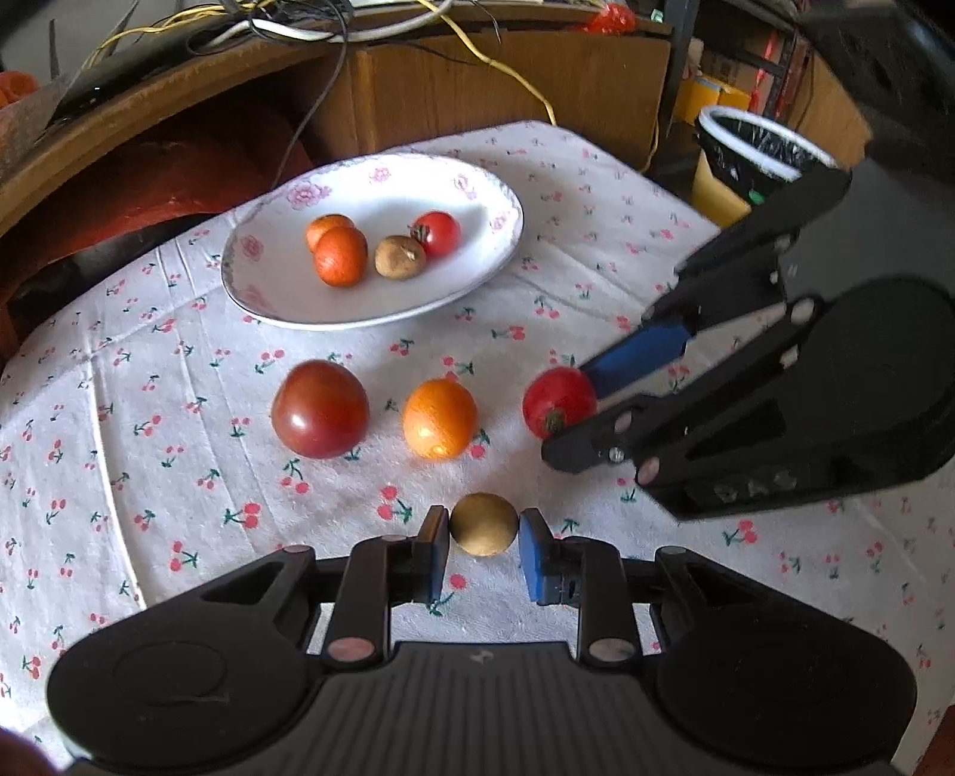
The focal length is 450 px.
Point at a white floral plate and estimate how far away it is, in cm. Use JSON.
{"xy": [270, 276], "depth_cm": 24.2}
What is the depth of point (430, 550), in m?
0.113
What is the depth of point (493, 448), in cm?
19.6
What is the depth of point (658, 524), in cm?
17.6
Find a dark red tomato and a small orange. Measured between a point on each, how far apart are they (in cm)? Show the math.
Dark red tomato: pixel (561, 397), depth ≈ 16.7 cm
Small orange: pixel (439, 416), depth ≈ 17.6 cm
Difference across the image ≈ 4.8 cm
Depth difference = 17.6 − 16.7 = 0.9 cm
Straight-line distance = √(difference across the image² + depth difference²) = √(4.8² + 0.9²) = 4.9 cm
